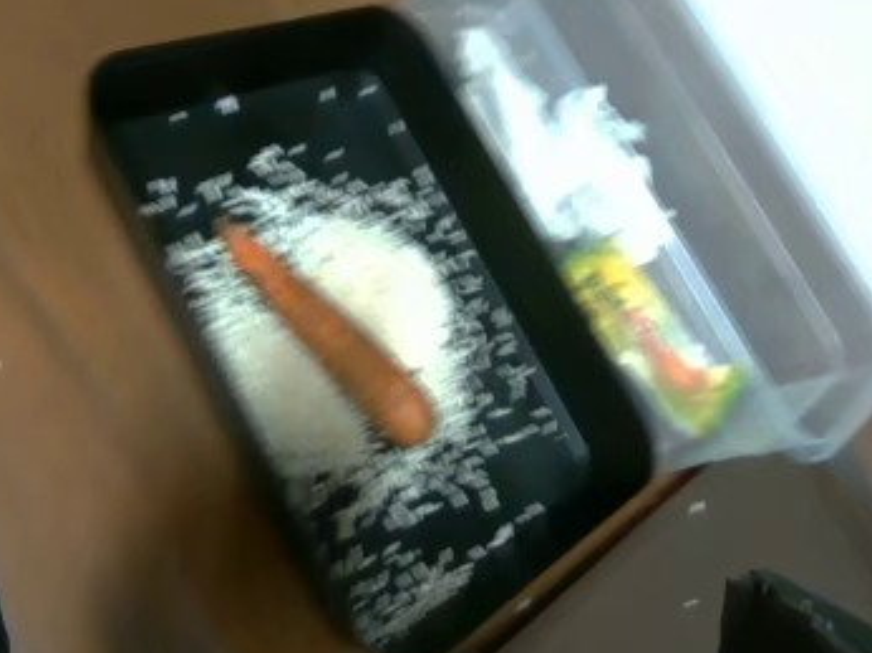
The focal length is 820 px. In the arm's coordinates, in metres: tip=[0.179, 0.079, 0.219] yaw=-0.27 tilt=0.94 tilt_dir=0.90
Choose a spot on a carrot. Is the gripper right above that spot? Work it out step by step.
Carrot: at (369, 376)
Spot straight below the gripper: (37, 643)
Gap right in the picture ≈ 0.116 m
Gap up in the picture ≈ 0.110 m
Picture right, in the arm's axes = (cos(yaw), sin(yaw)) = (cos(-0.27), sin(-0.27)) = (0.964, -0.267)
Picture up, in the arm's axes = (-sin(yaw), cos(yaw)) = (0.267, 0.964)
Move = gap right × picture right + gap up × picture up = 0.116 × (0.964, -0.267) + 0.110 × (0.267, 0.964) = (0.141, 0.075) m
Target = tip + move = (0.179, 0.079) + (0.141, 0.075) = (0.320, 0.154) m
Distance to move = √(0.141² + 0.075²) = 0.160 m
Lined up (within 0.02 m)? 0.160 ≥ 0.02, so no
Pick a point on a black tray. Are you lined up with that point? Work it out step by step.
Black tray: at (354, 54)
Spot straight below the gripper: (37, 643)
Gap right in the picture ≈ 0.113 m
Gap up in the picture ≈ 0.291 m
Picture right, in the arm's axes = (cos(yaw), sin(yaw)) = (cos(-0.27), sin(-0.27)) = (0.964, -0.267)
Picture up, in the arm's axes = (-sin(yaw), cos(yaw)) = (0.267, 0.964)
Move = gap right × picture right + gap up × picture up = 0.113 × (0.964, -0.267) + 0.291 × (0.267, 0.964) = (0.187, 0.250) m
Target = tip + move = (0.179, 0.079) + (0.187, 0.250) = (0.366, 0.329) m
Distance to move = √(0.187² + 0.250²) = 0.312 m
Lined up (within 0.02 m)? 0.312 ≥ 0.02, so no
